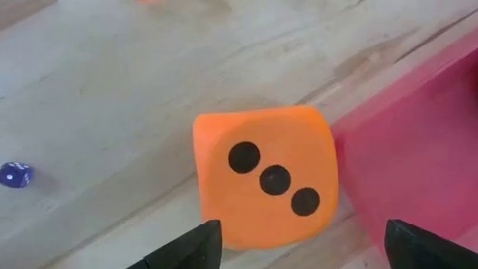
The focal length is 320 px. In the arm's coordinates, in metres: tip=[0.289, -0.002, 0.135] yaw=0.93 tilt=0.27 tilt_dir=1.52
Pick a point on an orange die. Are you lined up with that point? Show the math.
Orange die: pixel (265, 152)
Where the gripper would land: (267, 185)
Offset right in the image ~ -0.001 m
Offset up in the image ~ 0.018 m
Image right, in the arm's axes = (cos(yaw), sin(yaw)) = (cos(0.93), sin(0.93)) = (0.598, 0.802)
Image up, in the arm's axes = (-sin(yaw), cos(yaw)) = (-0.802, 0.598)
Move = offset right * image right + offset up * image up = -0.001 * (0.598, 0.802) + 0.018 * (-0.802, 0.598) = (-0.015, 0.010) m
Goal = tip + move = (0.289, -0.002) + (-0.015, 0.010) = (0.274, 0.008) m
Distance to move = sqrt((-0.015)**2 + 0.010**2) = 0.018 m
Lined up (within 0.02 m)? 0.018 < 0.02, so yes
